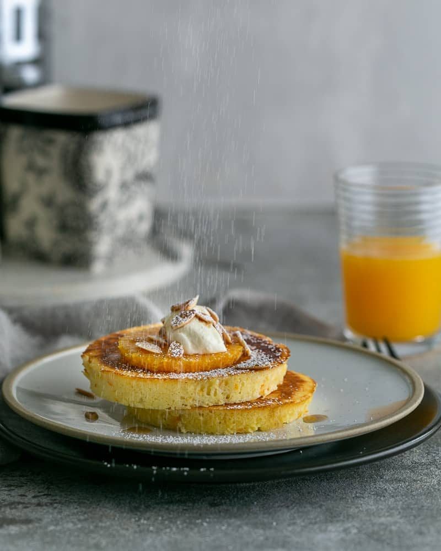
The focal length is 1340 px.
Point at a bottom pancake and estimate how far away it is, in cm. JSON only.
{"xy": [238, 412], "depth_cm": 73.0}
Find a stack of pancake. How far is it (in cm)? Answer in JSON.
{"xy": [198, 378], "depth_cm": 73.1}
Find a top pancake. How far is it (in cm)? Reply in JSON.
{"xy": [184, 385], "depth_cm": 73.1}
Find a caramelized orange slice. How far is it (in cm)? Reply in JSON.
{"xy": [170, 359], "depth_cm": 74.7}
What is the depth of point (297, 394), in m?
0.758
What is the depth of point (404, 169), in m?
1.116
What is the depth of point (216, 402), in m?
0.738
